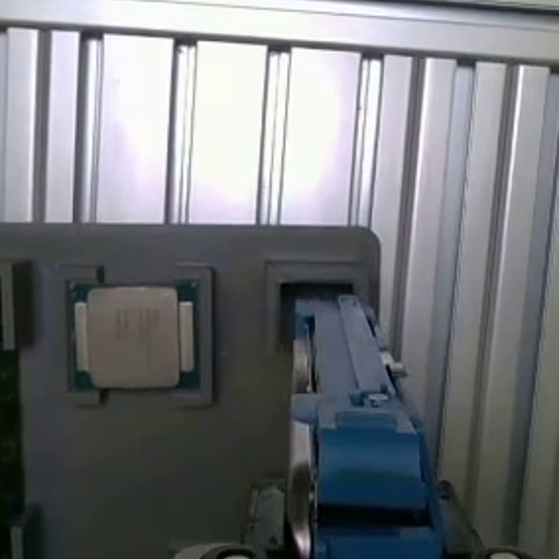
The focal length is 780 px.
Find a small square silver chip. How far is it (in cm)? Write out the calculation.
Location: (132, 321)
Edge pixels: (133, 288), (133, 388)
Span in pixels = 388 - 288 = 100 px
True span ≈ 4.2 cm
Depth = focal length * true span / span in pixels = 780 * 4.2 / 100 = 32.8 cm
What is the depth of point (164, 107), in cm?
32.8
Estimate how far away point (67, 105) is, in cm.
32.8
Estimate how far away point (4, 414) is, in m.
0.32
